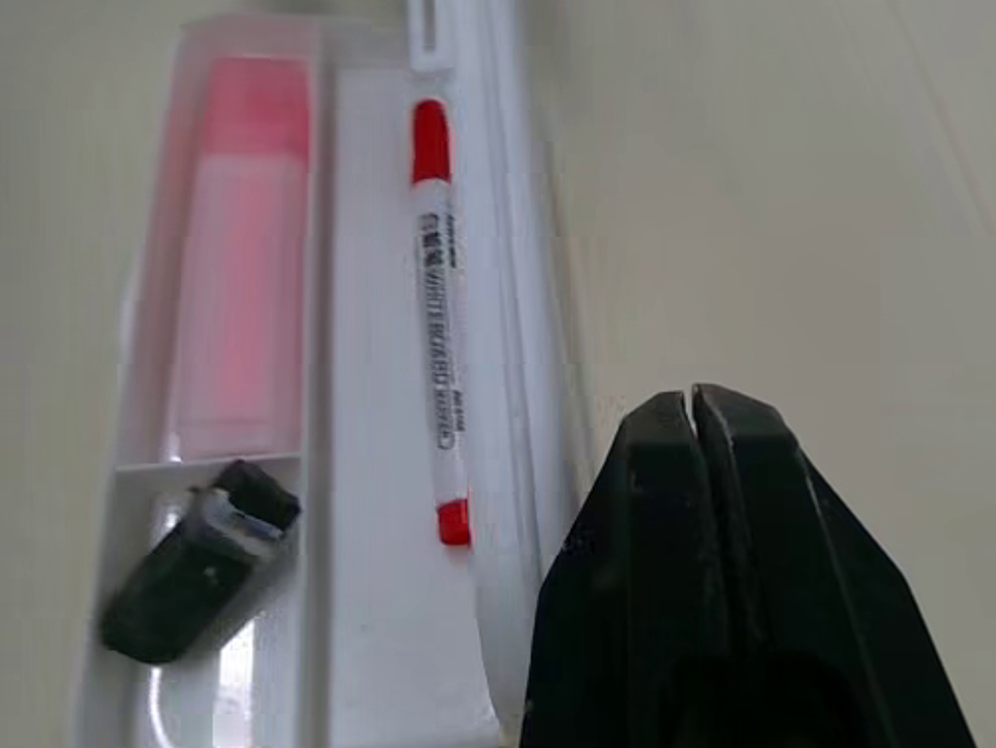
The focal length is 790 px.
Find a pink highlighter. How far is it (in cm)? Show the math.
Pixel: (239, 321)
Opposite edges: (183, 257), (302, 262)
Size in the image = sqrt((302 - 183)^2 + (262 - 257)^2) = 119 px
Actual size: about 2.9 cm
Distance from the camera = focal length * actual size / size in the image = 790 * 2.9 / 119 = 19.3 cm
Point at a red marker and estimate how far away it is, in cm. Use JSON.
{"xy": [434, 197], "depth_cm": 20.9}
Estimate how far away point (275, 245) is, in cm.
19.4
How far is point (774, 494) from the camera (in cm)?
7.0
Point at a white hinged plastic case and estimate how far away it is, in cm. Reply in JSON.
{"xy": [376, 661], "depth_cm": 16.5}
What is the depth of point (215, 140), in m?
0.20
